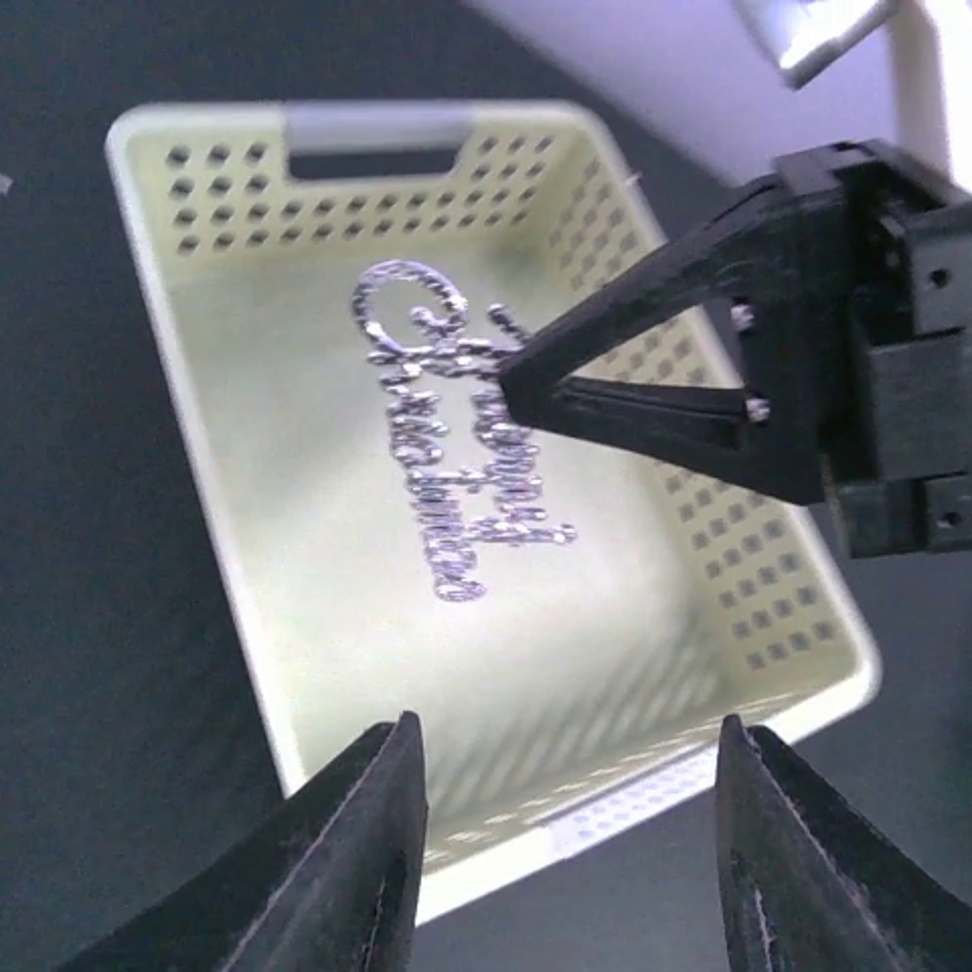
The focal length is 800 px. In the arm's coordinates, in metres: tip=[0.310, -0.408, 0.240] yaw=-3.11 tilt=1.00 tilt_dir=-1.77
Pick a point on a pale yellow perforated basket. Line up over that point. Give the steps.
Pale yellow perforated basket: pixel (572, 693)
Going straight down, the gripper lands at: (362, 878)
Gap right in the image ≈ 0.078 m
Gap up in the image ≈ 0.075 m
Image right, in the arm's axes = (cos(yaw), sin(yaw)) = (cos(-3.11), sin(-3.11)) = (-1.000, -0.032)
Image up, in the arm's axes = (-sin(yaw), cos(yaw)) = (0.032, -1.000)
Move = gap right × image right + gap up × image up = 0.078 × (-1.000, -0.032) + 0.075 × (0.032, -1.000) = (-0.076, -0.077) m
Target = tip + move = (0.310, -0.408) + (-0.076, -0.077) = (0.234, -0.485) m
Distance to move = √((-0.076)² + (-0.077)²) = 0.108 m
Lined up before the move (within 0.02 m)? 0.108 ≥ 0.02, so no
